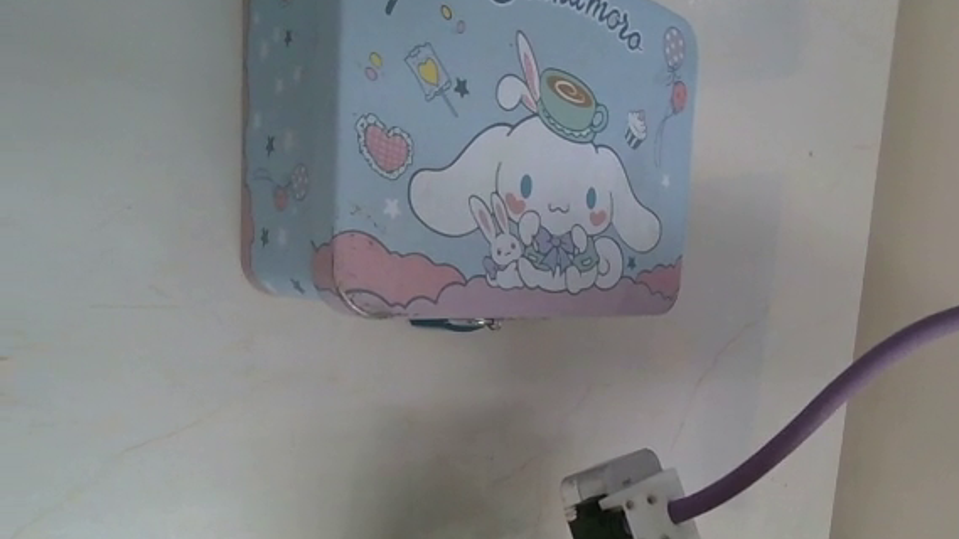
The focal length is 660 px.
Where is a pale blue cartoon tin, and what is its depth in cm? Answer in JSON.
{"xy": [469, 120], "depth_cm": 21.3}
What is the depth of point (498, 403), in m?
0.34
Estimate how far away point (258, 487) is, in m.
0.26
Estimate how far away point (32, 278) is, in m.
0.20
